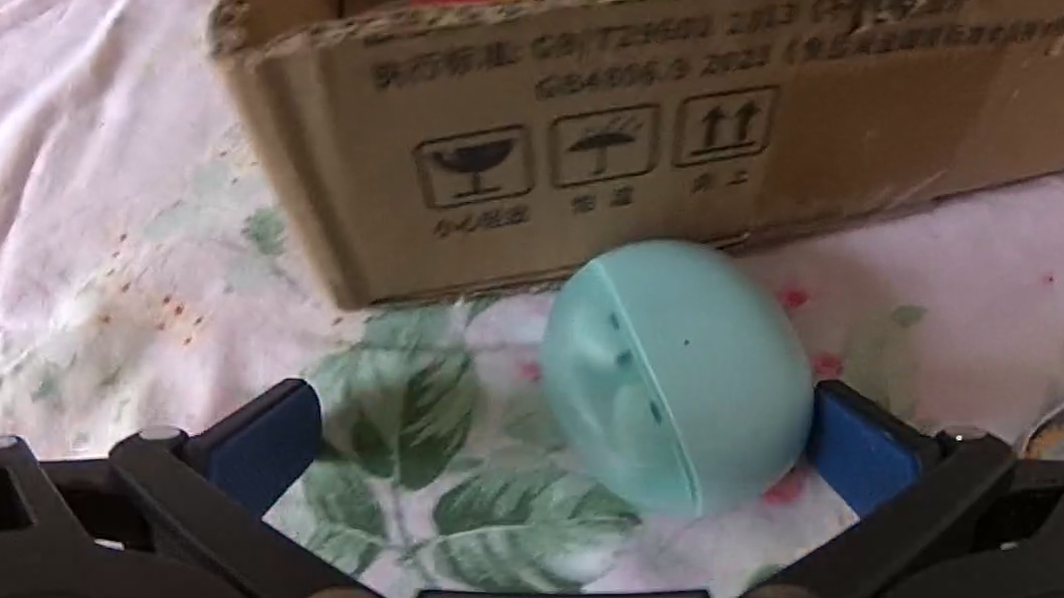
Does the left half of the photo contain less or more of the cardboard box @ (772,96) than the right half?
less
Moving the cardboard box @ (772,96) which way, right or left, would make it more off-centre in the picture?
right
